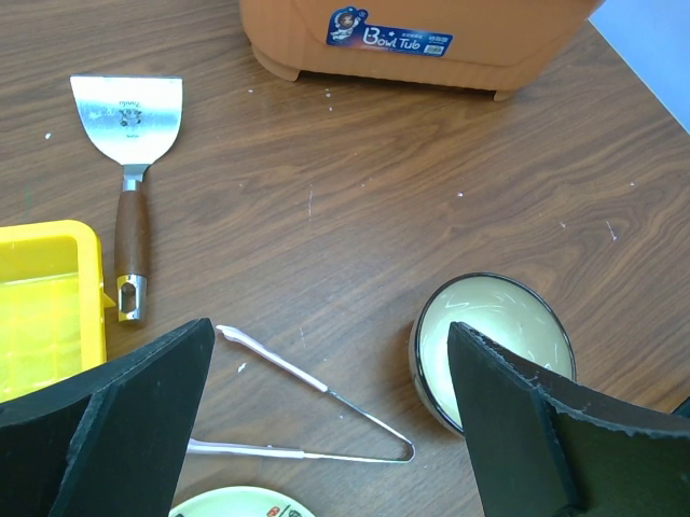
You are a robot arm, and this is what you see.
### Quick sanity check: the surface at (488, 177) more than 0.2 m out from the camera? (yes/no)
Yes

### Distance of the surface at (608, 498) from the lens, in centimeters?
6.1 cm

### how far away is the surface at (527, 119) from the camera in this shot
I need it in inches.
20.0 in

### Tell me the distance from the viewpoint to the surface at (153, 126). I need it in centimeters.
38.0 cm

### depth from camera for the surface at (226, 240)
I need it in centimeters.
37.1 cm

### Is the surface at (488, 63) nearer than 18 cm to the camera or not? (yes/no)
No

